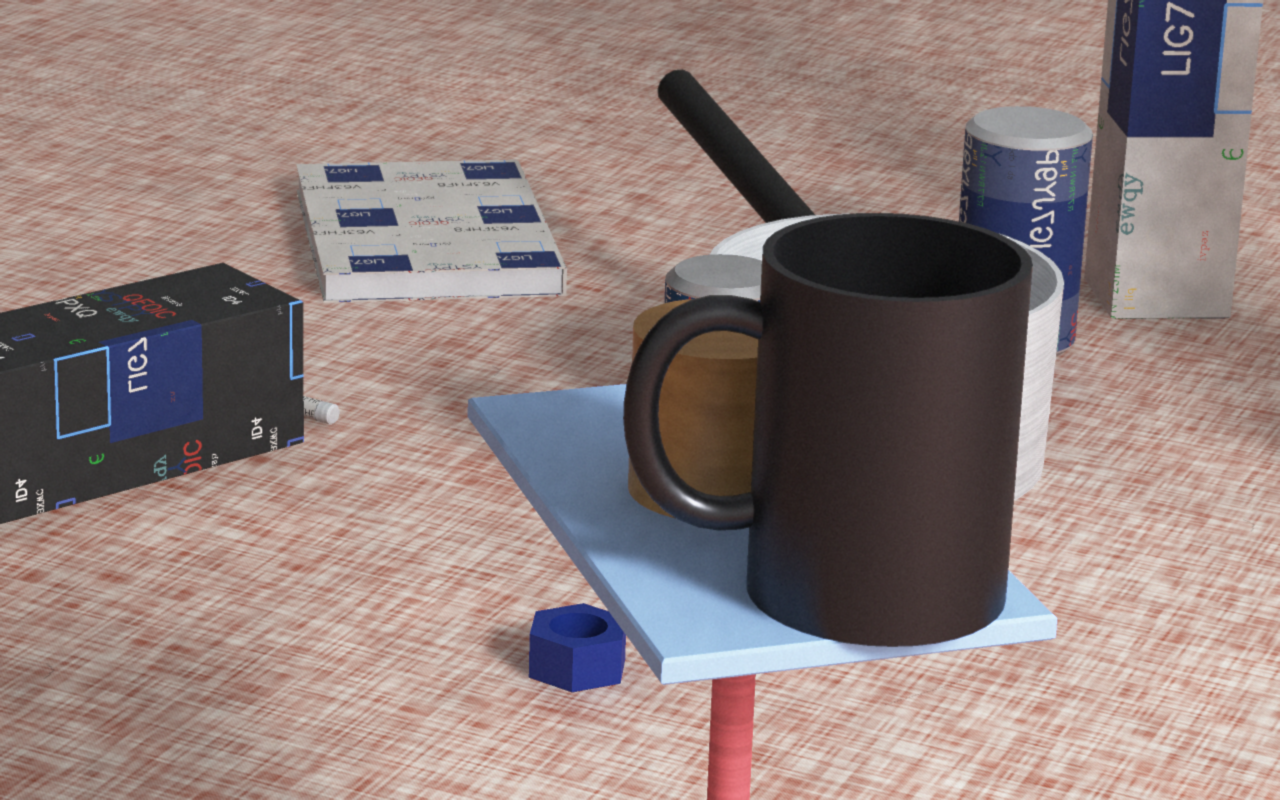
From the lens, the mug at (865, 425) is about 0.90 m away.
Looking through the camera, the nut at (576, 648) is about 1.38 m away.
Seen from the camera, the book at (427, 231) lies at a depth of 1.88 m.
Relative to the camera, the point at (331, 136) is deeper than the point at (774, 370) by 1.18 m.
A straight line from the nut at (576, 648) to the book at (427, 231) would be 0.54 m long.
